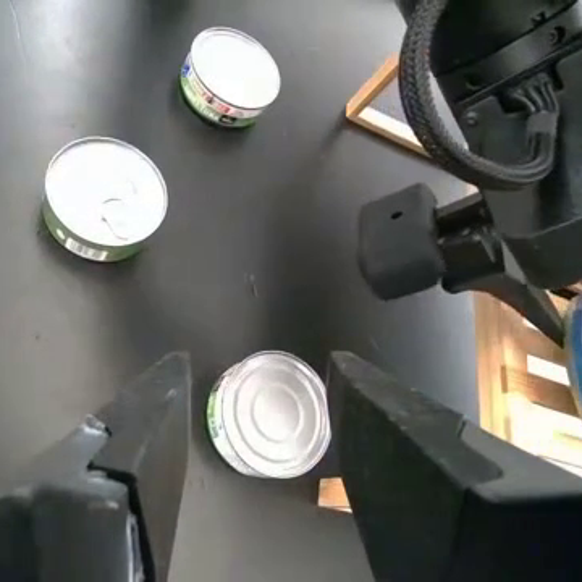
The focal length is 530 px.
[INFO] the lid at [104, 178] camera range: 36.6cm.
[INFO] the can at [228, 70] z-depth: 45.5cm.
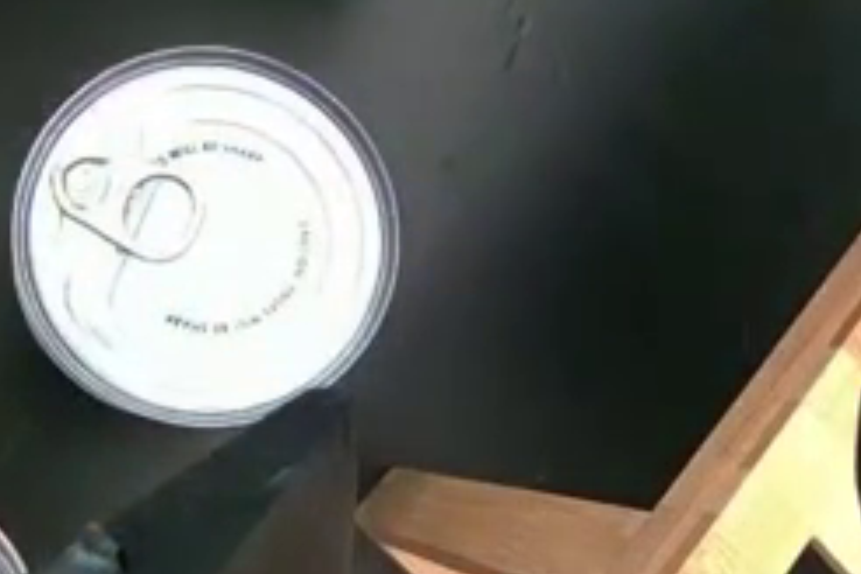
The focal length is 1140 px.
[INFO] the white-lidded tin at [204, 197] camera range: 26.0cm.
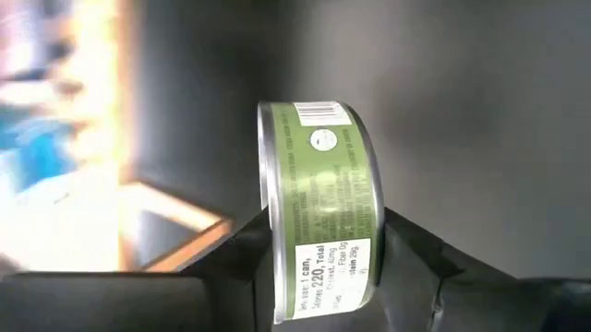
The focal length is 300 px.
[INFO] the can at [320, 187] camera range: 8.7cm.
